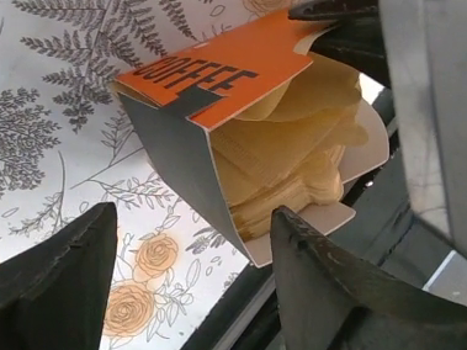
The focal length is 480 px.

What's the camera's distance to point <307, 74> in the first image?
18.7 cm

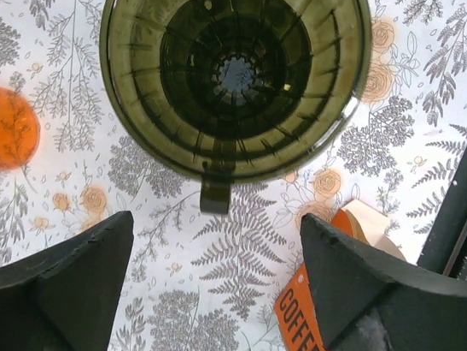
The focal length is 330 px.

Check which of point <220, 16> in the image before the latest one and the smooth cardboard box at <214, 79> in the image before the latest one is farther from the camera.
point <220, 16> in the image before the latest one

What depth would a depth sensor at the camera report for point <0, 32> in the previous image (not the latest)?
22.0 cm

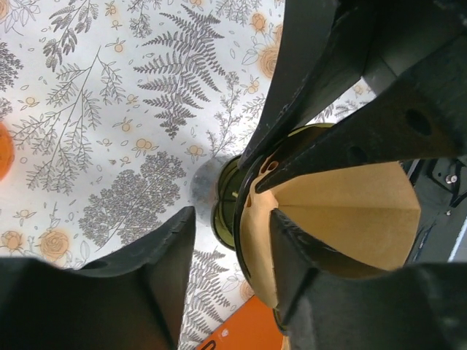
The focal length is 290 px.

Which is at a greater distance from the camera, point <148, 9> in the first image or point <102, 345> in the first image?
point <102, 345> in the first image

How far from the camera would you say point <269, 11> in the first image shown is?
27.9 cm

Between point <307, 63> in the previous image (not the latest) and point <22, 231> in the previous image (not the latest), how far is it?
37.1 cm

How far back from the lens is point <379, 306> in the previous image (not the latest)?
7.7 cm

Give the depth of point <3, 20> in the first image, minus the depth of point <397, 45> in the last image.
13.4 cm

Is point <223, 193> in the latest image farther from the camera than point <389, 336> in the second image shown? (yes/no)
yes

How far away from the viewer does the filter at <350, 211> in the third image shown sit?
16.2 cm

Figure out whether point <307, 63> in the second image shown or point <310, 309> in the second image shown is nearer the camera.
point <307, 63> in the second image shown

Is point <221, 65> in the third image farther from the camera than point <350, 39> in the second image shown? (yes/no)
yes

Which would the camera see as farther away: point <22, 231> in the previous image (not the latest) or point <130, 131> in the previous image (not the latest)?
point <22, 231> in the previous image (not the latest)

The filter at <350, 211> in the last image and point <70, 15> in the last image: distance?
34.1 cm

